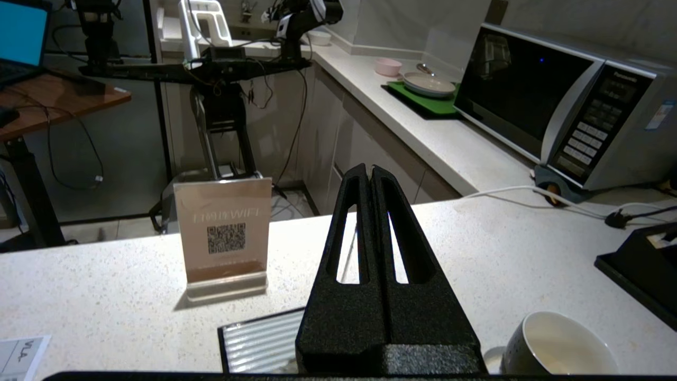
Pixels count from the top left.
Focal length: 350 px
[request] Quick check: width of the QR sign near (226, 236)? Tell me briefly.
[reply] The span of the QR sign near (226, 236) from edge to edge is 4.3 cm.
